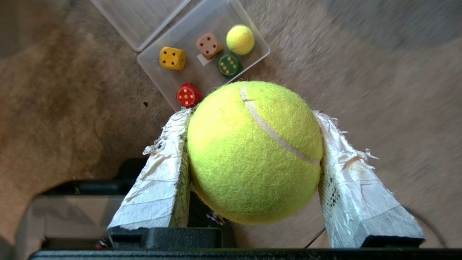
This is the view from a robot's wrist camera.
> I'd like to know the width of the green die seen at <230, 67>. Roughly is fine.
The real width of the green die seen at <230, 67> is roughly 5 centimetres.
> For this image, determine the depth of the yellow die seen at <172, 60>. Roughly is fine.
In this image, the depth of the yellow die seen at <172, 60> is roughly 56 centimetres.
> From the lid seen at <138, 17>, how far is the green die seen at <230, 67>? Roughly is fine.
Going straight from the lid seen at <138, 17> to the green die seen at <230, 67> covers 29 centimetres.
